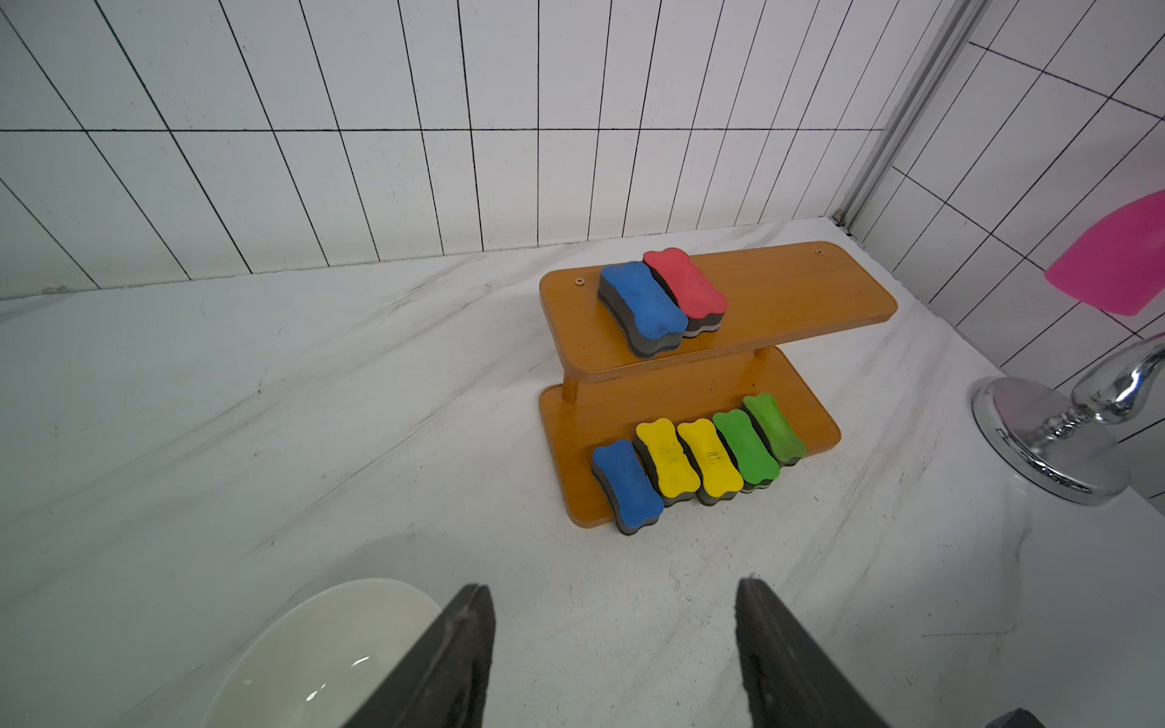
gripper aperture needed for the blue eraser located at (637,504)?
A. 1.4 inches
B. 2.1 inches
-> A.
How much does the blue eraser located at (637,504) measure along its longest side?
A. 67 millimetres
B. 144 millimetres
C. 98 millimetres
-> A.
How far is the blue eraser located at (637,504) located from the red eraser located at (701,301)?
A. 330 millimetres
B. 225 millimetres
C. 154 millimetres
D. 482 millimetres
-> C.
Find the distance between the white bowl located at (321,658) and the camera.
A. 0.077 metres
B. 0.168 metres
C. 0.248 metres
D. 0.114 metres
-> C.
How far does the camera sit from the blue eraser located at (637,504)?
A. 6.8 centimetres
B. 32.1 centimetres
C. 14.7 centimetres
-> B.
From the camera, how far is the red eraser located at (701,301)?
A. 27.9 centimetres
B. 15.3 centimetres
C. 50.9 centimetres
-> A.
